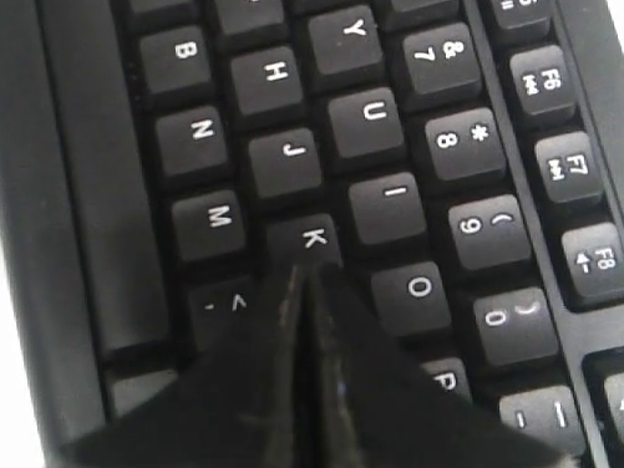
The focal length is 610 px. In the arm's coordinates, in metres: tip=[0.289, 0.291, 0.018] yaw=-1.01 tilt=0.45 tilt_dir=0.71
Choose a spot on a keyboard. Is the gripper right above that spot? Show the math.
Keyboard: at (236, 86)
Spot straight below the gripper: (305, 333)
Error right in the image ≈ -0.017 m
Error up in the image ≈ 0.052 m
Image right, in the arm's axes = (cos(yaw), sin(yaw)) = (cos(-1.01), sin(-1.01)) = (0.532, -0.847)
Image up, in the arm's axes = (-sin(yaw), cos(yaw)) = (0.847, 0.532)
Move = error right × image right + error up × image up = -0.017 × (0.532, -0.847) + 0.052 × (0.847, 0.532) = (0.035, 0.042) m
New position = tip + move = (0.289, 0.291) + (0.035, 0.042) = (0.324, 0.333) m
Distance to move = √(0.035² + 0.042²) = 0.055 m
Lined up (within 0.02 m)? 0.055 ≥ 0.02, so no
